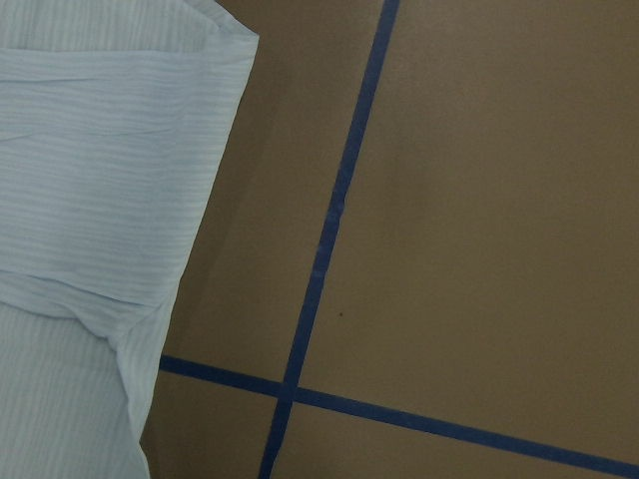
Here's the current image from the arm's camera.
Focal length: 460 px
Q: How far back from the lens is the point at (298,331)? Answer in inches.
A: 11.7 inches
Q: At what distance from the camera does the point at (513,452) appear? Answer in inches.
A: 12.0 inches
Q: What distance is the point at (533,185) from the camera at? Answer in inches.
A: 12.1 inches
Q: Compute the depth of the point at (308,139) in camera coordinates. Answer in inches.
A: 11.8 inches
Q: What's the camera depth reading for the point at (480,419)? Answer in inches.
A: 11.9 inches
